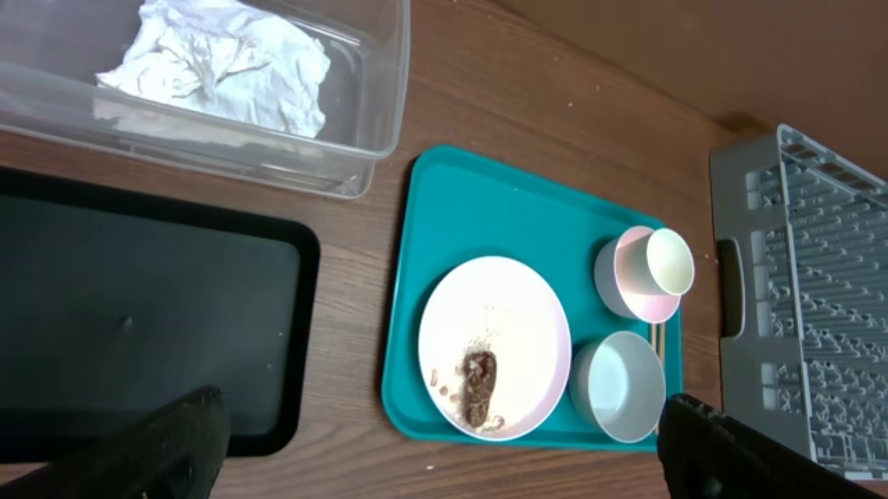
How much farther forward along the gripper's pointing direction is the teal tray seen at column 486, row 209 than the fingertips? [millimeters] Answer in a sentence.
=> Only counting the approach direction, the teal tray seen at column 486, row 209 is forward of the fingertip plane by 416 mm.
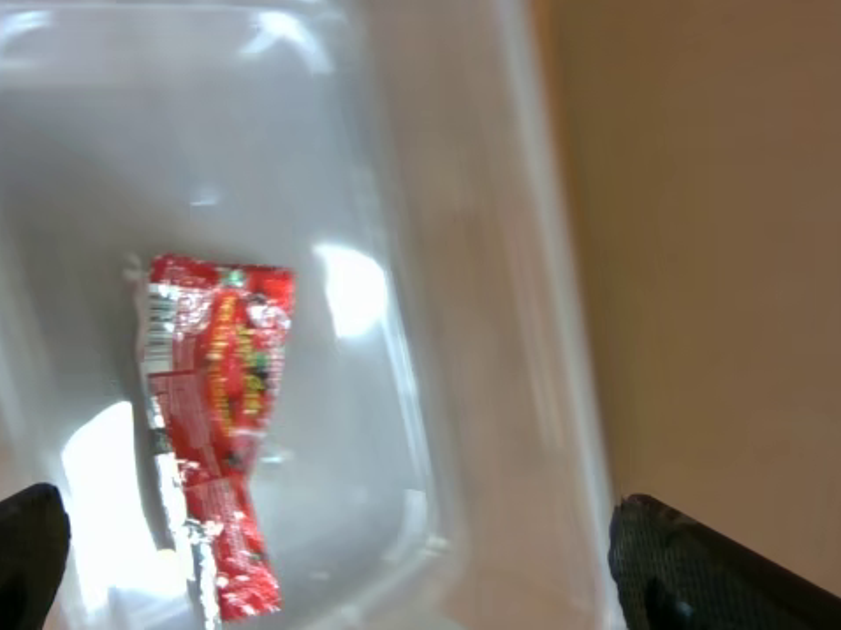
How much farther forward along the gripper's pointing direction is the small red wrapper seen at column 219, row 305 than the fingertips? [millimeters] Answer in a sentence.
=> Only counting the approach direction, the small red wrapper seen at column 219, row 305 is forward of the fingertip plane by 129 mm.
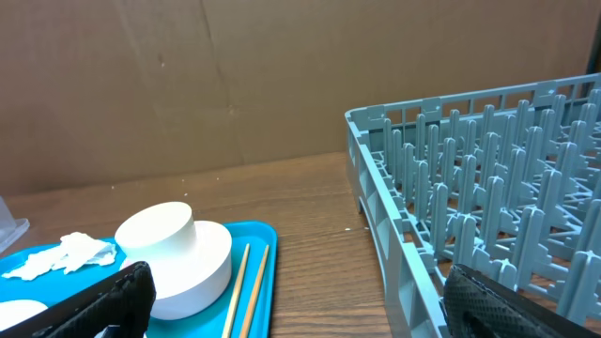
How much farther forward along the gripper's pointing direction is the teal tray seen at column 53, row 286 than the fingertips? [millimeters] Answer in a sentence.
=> Only counting the approach direction, the teal tray seen at column 53, row 286 is forward of the fingertip plane by 213 mm.
